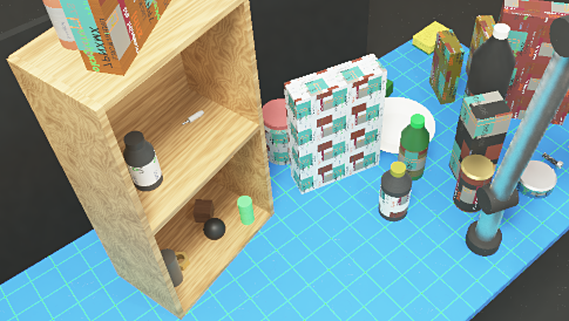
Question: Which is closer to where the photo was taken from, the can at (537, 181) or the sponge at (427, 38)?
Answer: The can.

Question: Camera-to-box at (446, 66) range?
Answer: 142 centimetres.

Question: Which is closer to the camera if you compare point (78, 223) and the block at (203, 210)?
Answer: The block at (203, 210).

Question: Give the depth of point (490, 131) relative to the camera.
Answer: 121 centimetres.

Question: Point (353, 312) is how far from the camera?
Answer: 118 centimetres.

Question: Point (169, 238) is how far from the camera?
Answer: 130 centimetres.

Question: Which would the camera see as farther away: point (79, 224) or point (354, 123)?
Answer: Point (79, 224).

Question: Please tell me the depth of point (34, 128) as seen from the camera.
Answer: 143 centimetres.

